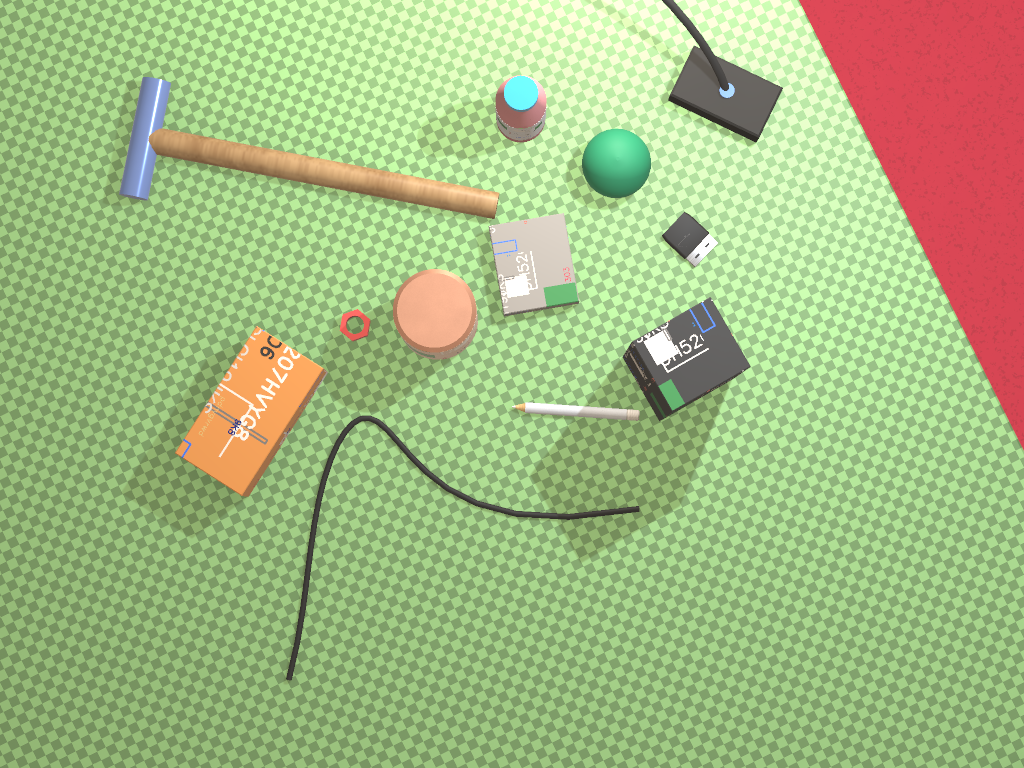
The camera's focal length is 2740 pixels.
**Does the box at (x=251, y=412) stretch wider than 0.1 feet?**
yes

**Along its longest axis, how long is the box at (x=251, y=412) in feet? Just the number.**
0.4

